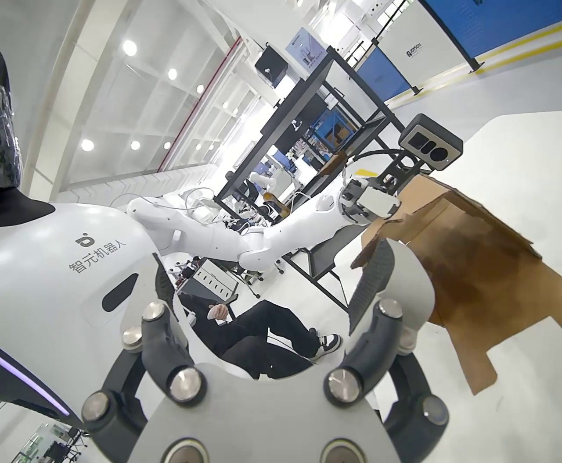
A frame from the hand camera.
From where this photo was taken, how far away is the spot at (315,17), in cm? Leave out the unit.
403.8
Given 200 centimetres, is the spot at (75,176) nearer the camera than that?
no
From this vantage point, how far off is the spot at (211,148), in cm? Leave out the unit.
572.9
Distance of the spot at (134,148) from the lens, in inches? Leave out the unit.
170.4
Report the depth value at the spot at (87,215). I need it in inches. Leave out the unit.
12.1
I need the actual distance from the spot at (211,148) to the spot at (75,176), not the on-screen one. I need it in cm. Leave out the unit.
307.2
